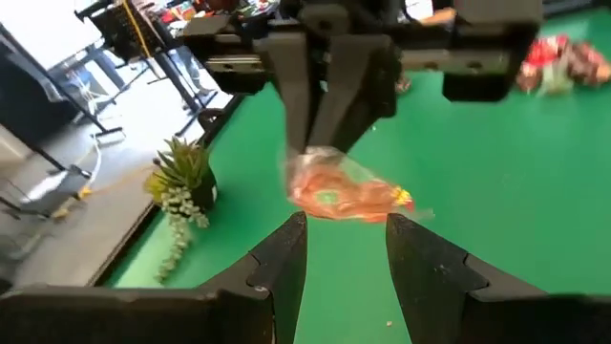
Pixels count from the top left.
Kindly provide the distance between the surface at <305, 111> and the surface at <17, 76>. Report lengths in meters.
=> 4.37 m.
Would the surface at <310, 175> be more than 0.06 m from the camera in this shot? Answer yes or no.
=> Yes.
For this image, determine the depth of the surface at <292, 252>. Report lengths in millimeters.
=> 76 mm.
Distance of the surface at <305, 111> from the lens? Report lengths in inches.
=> 6 in.
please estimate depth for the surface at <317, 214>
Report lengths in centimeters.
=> 13 cm.
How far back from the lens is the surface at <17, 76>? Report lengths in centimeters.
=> 317 cm.
